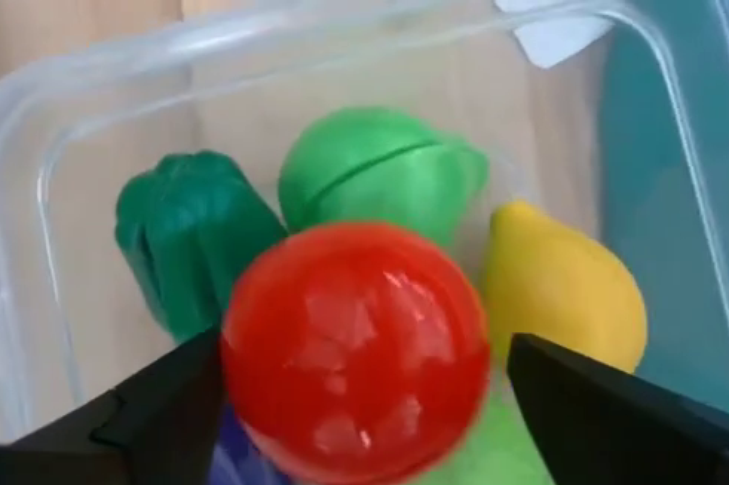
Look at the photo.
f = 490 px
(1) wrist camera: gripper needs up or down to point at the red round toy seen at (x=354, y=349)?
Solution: up
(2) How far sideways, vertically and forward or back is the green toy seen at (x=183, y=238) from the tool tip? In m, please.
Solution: left by 0.04 meters, up by 0.02 meters, forward by 0.01 meters
